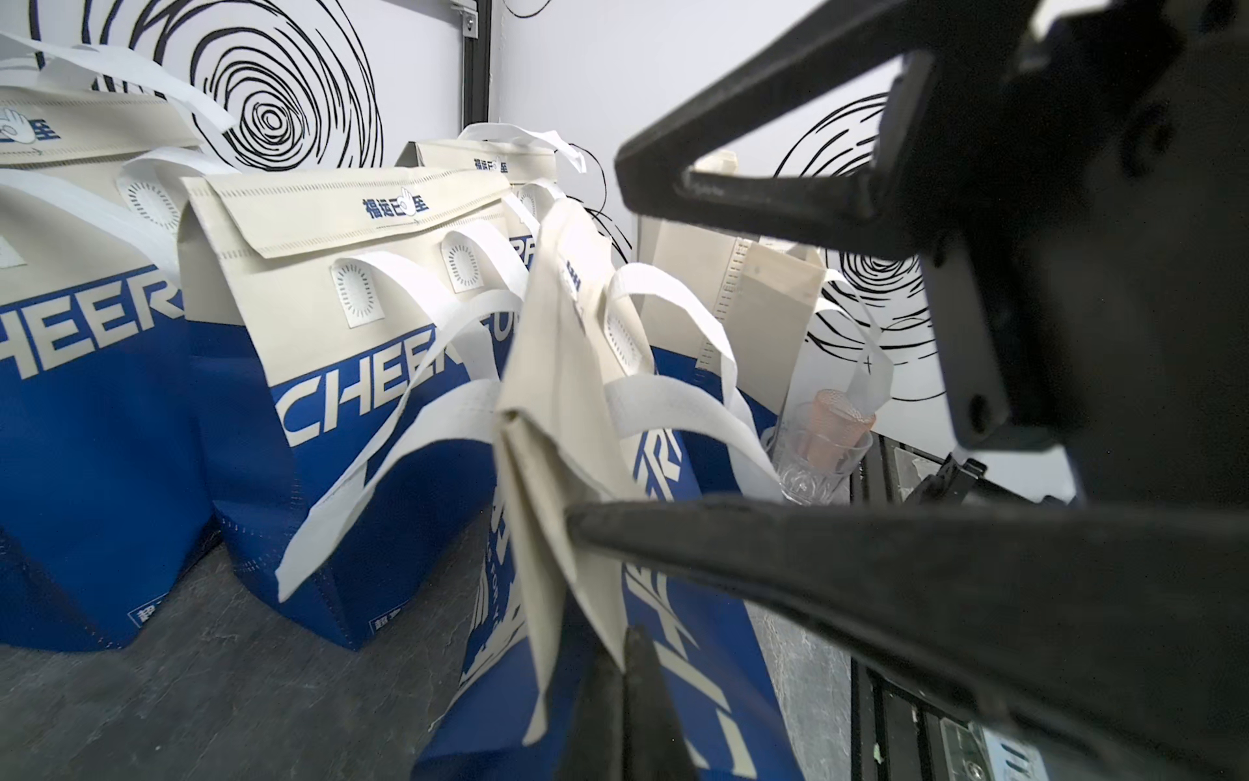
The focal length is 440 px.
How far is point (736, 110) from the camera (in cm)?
8.5
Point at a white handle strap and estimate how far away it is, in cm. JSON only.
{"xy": [101, 207], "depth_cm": 21.1}
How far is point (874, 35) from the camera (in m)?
0.073
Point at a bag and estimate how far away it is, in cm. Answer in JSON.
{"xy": [335, 264], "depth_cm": 22.3}
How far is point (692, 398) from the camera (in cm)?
12.7
